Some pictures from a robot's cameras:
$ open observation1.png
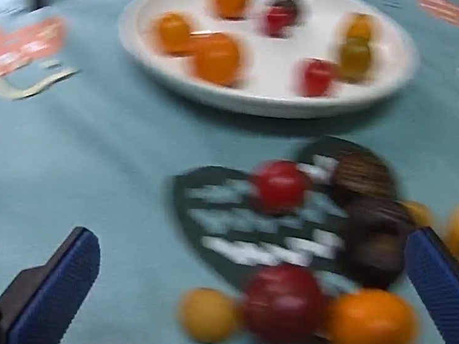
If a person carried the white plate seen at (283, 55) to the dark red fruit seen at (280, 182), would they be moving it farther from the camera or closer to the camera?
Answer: closer
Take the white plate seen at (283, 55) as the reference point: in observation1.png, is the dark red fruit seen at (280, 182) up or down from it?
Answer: down
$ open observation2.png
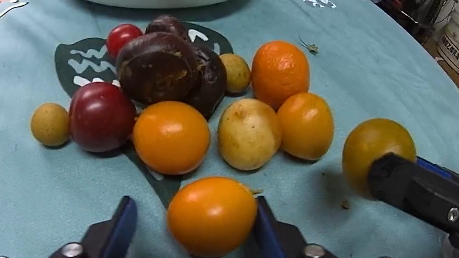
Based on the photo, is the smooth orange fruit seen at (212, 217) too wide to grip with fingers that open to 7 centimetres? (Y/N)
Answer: N
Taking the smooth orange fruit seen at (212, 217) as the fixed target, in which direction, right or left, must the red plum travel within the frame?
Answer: right
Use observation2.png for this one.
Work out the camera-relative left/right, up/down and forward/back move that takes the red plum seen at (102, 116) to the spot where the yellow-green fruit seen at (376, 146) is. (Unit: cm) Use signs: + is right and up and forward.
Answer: (12.1, -1.4, -3.3)
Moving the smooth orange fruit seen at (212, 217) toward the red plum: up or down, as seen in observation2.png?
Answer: up
